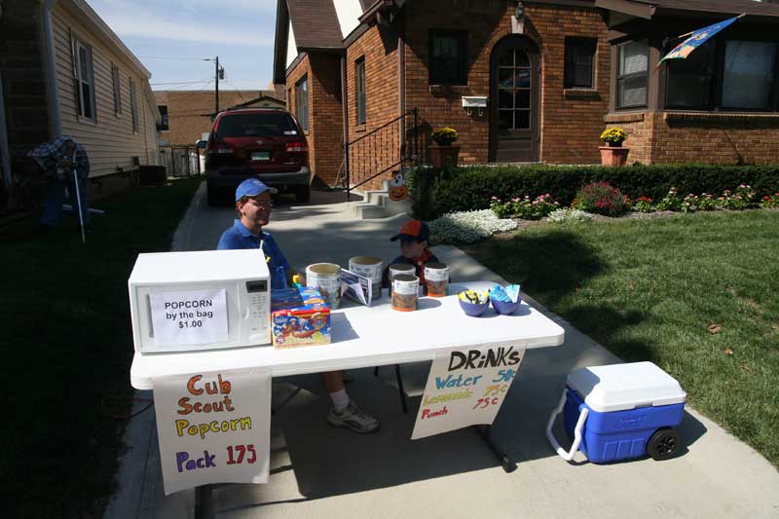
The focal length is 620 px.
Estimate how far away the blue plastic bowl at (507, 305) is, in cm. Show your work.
Edge pixels: (490, 302), (520, 303)
Actual span ≈ 15.9 cm
Apparent span = sqrt((520 - 490)^2 + (303 - 302)^2) = 30 px
Depth = focal length * actual span / apparent span = 620 * 15.9 / 30 = 328.6 cm
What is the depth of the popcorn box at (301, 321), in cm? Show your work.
Edge pixels: (299, 286), (299, 346)
Actual span ≈ 26.5 cm
Apparent span = 346 - 286 = 60 px
Depth = focal length * actual span / apparent span = 620 * 26.5 / 60 = 273.8 cm
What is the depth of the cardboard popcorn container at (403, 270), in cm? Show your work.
Edge pixels: (388, 277), (418, 278)
Actual span ≈ 16.7 cm
Apparent span = sqrt((418 - 388)^2 + (278 - 277)^2) = 30 px
Depth = focal length * actual span / apparent span = 620 * 16.7 / 30 = 345.1 cm
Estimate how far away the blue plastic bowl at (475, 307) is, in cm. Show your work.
Edge pixels: (458, 303), (489, 303)
Actual span ≈ 15.9 cm
Apparent span = 489 - 458 = 31 px
Depth = focal length * actual span / apparent span = 620 * 15.9 / 31 = 318.0 cm
